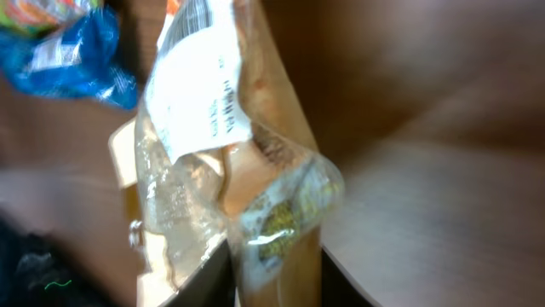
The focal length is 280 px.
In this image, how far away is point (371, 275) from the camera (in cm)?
14.6

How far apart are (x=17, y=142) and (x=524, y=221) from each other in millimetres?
632

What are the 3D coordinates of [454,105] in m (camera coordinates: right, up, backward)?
(0.066, 0.017, -0.098)

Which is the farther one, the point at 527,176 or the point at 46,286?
the point at 46,286

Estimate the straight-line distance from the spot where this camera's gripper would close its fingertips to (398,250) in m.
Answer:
0.073

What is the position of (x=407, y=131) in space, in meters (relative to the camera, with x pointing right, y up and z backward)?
(0.055, 0.008, -0.111)

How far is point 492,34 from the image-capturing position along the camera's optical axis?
86mm

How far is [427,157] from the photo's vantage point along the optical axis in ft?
0.360

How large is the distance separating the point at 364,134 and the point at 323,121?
2.0 cm

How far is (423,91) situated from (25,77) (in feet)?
0.925

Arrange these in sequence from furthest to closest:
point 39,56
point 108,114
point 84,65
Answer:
point 108,114 → point 39,56 → point 84,65

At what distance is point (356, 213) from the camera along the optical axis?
13.8 cm

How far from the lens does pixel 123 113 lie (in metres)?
0.232

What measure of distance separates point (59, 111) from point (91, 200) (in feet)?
0.384

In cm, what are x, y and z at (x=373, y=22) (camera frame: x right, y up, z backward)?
(3.9, 4.9, -10.3)

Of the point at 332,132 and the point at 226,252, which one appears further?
the point at 332,132

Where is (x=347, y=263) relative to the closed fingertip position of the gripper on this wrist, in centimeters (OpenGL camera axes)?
(4.3, -2.7, -5.8)

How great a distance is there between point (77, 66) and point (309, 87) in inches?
6.33

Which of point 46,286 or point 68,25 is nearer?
point 68,25

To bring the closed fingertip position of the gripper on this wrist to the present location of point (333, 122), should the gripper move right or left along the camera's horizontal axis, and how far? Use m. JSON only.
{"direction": "right", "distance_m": 0.029}

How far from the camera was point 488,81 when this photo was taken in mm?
91

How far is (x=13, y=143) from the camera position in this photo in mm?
480

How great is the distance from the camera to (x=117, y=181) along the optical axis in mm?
286

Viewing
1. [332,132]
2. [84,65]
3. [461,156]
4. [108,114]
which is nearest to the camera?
[461,156]

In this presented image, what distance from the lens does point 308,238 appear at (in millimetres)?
78

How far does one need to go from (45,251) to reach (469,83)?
578 millimetres

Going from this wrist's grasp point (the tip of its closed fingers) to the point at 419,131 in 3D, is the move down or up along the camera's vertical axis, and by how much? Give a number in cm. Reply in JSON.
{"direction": "up", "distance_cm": 4.3}
